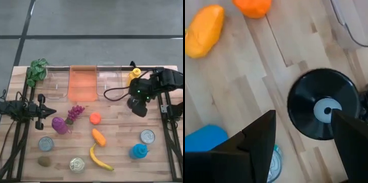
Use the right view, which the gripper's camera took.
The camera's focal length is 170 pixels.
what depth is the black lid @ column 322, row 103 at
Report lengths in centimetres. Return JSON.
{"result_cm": 13}
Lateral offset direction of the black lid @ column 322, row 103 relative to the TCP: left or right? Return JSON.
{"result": "right"}
